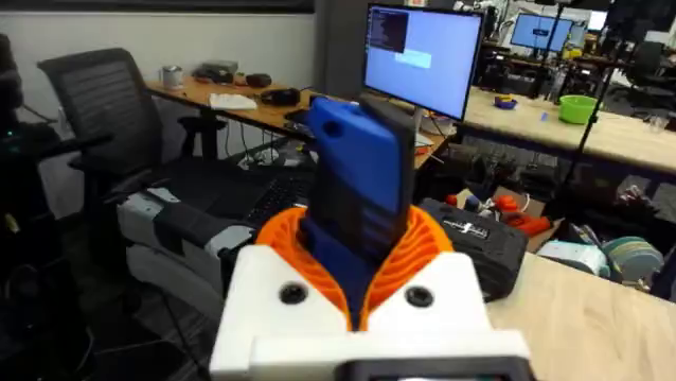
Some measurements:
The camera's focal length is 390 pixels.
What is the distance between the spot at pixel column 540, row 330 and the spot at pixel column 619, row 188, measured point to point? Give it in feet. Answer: roughly 7.3 ft
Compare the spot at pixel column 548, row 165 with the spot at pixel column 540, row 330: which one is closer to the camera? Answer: The nearer one is the spot at pixel column 540, row 330.
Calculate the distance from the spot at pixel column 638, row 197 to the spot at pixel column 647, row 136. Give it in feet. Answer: I get 1.2 ft.
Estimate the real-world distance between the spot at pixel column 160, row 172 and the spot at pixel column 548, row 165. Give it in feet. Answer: It comes to 8.8 ft.
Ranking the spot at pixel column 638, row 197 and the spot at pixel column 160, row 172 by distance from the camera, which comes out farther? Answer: The more distant is the spot at pixel column 638, row 197.
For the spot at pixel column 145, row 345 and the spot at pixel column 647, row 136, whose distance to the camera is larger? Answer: The spot at pixel column 647, row 136 is more distant.
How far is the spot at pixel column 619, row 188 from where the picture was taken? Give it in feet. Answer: It's 7.7 ft away.
